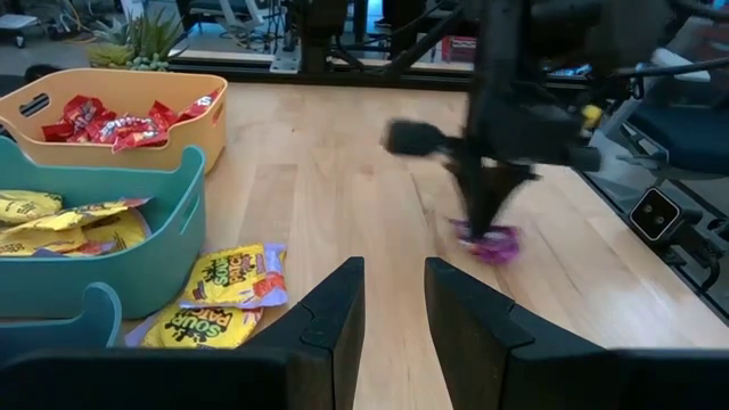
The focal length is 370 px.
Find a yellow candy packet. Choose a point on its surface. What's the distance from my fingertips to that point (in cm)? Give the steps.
Where the fingertips would meet: at (401, 273), depth ≈ 11.0 cm
Yellow candy packet: at (236, 277), depth ≈ 29.5 cm
Forward = object depth - fingertip depth = 29.5 - 11.0 = 18.5 cm
Right of the fingertips ≈ -11.5 cm
Down from the fingertips ≈ 3.6 cm
Distance = √(forward² + right² + down²) = √(18.5² + (-11.5)² + 3.6²) = 22.1 cm
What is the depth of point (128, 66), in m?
0.517
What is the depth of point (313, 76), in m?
0.676
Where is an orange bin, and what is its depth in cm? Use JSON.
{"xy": [128, 90], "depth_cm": 46.1}
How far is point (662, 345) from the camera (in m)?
0.289
